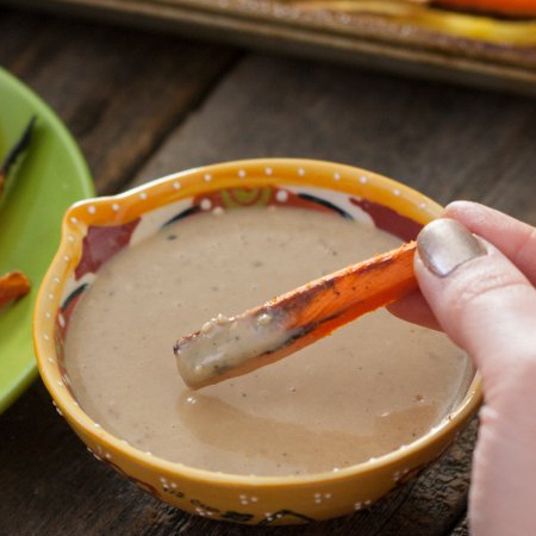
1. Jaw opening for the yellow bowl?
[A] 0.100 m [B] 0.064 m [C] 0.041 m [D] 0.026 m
A
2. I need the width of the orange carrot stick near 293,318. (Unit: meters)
0.013 m
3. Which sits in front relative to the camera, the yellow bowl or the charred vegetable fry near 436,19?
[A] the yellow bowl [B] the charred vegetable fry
A
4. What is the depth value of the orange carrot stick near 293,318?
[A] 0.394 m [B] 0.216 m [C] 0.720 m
A
